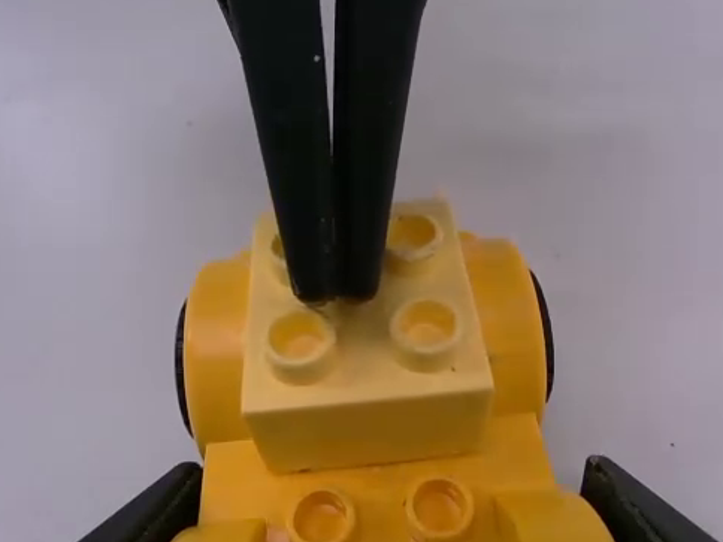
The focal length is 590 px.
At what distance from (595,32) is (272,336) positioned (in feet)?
0.583

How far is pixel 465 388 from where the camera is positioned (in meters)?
0.069

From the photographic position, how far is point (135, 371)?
0.409 ft

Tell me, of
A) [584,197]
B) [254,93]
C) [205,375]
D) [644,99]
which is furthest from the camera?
[644,99]

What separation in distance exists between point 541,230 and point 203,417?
0.093 metres

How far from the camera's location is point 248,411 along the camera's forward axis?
7.0cm

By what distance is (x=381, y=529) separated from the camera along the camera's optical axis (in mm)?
75

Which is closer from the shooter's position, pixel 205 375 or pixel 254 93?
pixel 254 93

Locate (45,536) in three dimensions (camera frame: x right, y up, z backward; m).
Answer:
(-0.056, -0.047, -0.105)

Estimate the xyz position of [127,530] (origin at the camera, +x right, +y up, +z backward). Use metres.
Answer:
(-0.028, -0.031, -0.071)

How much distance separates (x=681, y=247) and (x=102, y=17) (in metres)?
0.210

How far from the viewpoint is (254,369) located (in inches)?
2.86

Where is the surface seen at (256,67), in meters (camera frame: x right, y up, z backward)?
(-0.011, 0.021, -0.062)

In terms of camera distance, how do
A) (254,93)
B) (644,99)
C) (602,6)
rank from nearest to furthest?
(254,93) < (644,99) < (602,6)

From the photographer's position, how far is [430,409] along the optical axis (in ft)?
0.234

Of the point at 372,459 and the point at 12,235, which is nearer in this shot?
the point at 372,459

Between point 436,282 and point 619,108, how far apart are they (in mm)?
124

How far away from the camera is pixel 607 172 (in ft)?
0.504

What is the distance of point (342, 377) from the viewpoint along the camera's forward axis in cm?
7.1

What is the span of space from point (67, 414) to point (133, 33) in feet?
0.481

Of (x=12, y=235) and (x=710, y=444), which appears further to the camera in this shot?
(x=12, y=235)

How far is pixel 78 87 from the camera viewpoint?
192mm

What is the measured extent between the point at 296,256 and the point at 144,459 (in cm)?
6.6
